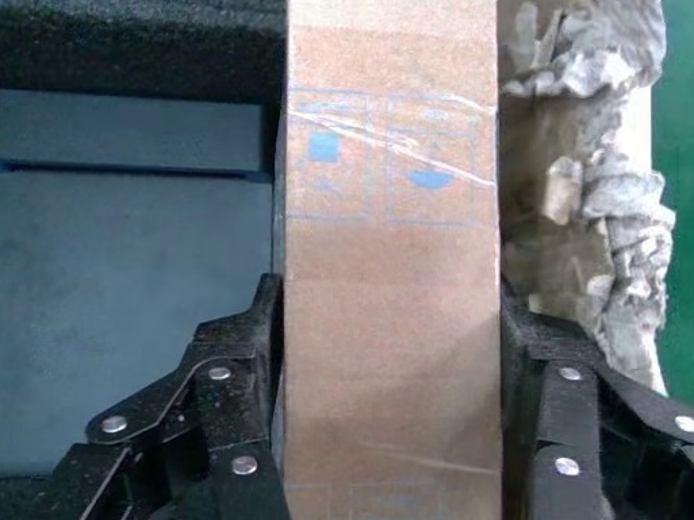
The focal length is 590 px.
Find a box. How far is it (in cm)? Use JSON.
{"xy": [390, 80], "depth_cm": 14.4}
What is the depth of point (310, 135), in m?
0.140
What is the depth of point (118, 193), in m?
0.343
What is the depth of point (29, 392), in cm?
33.4
